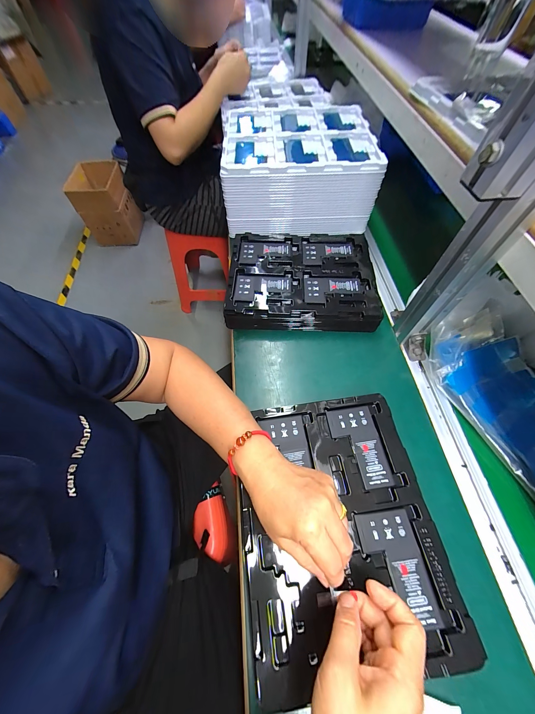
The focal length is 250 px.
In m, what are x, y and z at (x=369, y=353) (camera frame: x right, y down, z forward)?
(0.183, -0.007, 0.455)

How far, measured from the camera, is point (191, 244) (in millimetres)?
1074

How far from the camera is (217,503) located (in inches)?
22.91

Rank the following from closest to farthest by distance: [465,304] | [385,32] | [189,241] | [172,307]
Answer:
[465,304] → [385,32] → [189,241] → [172,307]

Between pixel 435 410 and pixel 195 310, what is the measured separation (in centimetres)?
124.6

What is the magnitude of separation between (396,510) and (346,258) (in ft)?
1.43

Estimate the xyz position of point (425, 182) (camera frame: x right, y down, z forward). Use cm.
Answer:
(48.7, -53.9, 78.2)

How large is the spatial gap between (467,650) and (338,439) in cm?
21.9

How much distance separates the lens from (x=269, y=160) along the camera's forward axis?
517mm

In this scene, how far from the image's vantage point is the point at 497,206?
261 millimetres

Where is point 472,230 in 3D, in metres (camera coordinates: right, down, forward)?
(0.236, -0.146, 0.292)

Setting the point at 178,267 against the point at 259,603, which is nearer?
the point at 259,603

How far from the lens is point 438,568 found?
27.3 centimetres

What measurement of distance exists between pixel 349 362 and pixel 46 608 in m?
0.44

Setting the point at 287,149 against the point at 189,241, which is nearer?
the point at 287,149

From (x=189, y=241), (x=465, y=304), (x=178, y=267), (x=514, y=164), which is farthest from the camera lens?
(x=178, y=267)

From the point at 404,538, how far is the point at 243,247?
54.1cm

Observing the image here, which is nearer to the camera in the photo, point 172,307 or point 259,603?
point 259,603

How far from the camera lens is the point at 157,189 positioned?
34.49 inches

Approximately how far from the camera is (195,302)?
1368 mm

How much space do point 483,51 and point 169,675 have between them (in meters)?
1.27

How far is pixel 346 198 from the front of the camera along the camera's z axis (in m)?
0.53

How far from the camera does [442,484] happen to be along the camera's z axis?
0.35m
